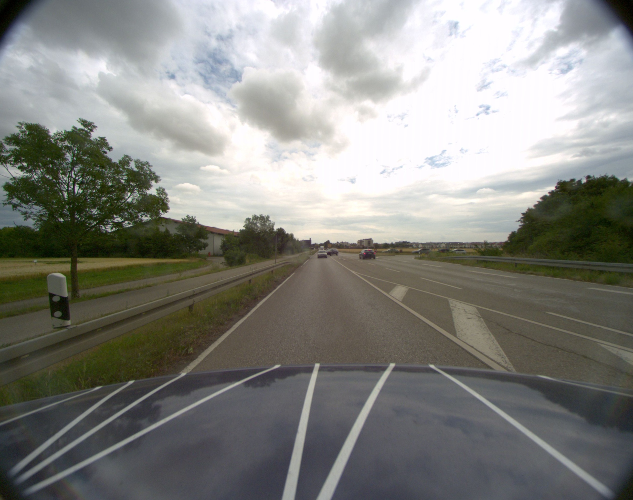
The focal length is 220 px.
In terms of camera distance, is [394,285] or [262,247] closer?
[394,285]

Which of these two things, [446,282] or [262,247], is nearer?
[446,282]

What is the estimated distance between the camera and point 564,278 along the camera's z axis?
959 centimetres

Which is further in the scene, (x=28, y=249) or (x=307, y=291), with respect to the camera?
(x=28, y=249)

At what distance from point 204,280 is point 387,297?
37.1 ft

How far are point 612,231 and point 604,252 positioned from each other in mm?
5393

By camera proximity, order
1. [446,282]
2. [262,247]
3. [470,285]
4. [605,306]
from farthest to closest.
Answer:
[262,247] → [446,282] → [470,285] → [605,306]

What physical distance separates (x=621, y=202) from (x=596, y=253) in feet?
18.6

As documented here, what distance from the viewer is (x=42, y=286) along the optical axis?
14.6 metres

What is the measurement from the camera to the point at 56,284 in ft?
51.1

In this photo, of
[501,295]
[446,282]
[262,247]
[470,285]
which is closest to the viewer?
[501,295]

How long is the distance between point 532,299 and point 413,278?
16.6 feet

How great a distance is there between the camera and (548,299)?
6.47 meters

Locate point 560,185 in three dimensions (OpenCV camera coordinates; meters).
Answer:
(28.48, -7.88, 26.11)

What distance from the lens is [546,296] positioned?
6932 mm

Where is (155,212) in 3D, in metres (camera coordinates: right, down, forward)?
(-7.29, -1.80, 9.97)

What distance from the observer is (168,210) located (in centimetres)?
1056

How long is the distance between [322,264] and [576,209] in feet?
64.7

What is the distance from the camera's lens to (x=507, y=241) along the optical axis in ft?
89.0

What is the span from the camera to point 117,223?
9.07 m

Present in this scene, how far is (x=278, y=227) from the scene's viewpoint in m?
67.2

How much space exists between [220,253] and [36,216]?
188 ft

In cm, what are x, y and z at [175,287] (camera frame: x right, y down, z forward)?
(-713, 179, 1119)
